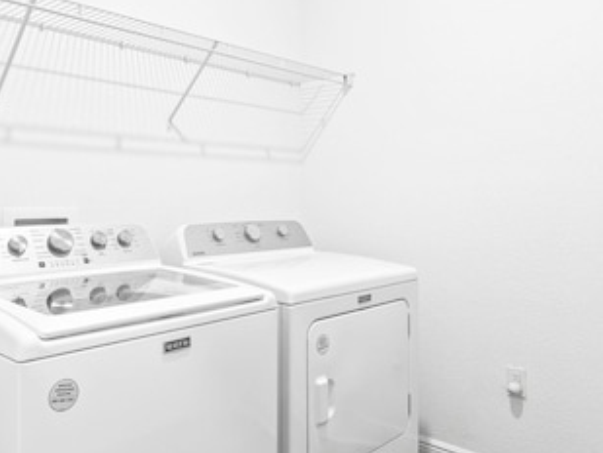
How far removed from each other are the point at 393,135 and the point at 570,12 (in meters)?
0.80

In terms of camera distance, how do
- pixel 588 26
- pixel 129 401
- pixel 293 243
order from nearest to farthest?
pixel 129 401, pixel 588 26, pixel 293 243

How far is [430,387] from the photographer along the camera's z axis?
2371 mm

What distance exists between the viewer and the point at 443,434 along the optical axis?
2.33m

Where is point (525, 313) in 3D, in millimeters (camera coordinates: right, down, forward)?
(821, 316, 2097)

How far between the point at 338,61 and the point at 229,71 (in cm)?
55

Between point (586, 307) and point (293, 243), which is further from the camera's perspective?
point (293, 243)

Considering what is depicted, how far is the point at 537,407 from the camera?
2087 mm

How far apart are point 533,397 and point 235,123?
161 centimetres

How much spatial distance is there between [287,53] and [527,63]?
43.9 inches

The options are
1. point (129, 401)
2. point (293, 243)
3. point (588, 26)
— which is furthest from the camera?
point (293, 243)

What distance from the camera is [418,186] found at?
2.35 metres

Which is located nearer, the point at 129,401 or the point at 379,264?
the point at 129,401

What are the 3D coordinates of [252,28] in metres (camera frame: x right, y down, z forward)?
(-0.23, -0.90, 2.46)

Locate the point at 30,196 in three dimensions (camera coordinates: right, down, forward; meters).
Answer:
(-0.87, -0.10, 1.72)

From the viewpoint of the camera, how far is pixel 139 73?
203cm

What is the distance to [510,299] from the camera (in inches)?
83.9

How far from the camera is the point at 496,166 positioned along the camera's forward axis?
2.14 m

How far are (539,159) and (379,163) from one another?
676 millimetres

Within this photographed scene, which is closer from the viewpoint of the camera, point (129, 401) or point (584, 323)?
point (129, 401)

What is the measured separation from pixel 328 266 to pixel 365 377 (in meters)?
0.40

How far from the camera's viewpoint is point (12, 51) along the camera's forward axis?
155 cm

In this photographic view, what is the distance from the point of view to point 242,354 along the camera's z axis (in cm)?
138
